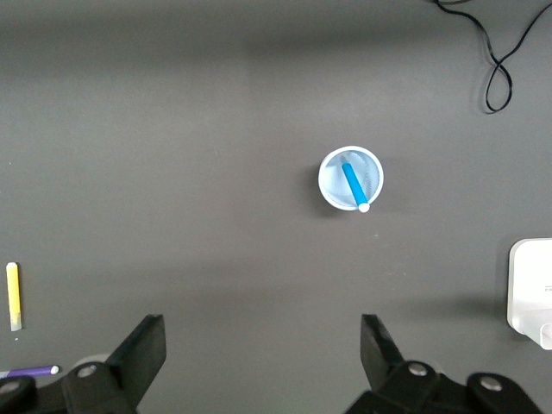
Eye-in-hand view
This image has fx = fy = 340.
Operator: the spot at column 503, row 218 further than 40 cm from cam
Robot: yes
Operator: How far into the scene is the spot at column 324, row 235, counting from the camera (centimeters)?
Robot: 57.9 cm, roughly.
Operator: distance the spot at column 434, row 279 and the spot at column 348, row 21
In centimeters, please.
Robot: Around 45.3 cm.
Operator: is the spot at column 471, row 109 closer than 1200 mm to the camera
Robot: yes
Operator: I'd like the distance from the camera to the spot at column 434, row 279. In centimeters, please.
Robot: Roughly 57.9 cm from the viewpoint.
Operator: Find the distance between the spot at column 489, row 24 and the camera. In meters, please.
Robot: About 0.514 m from the camera.
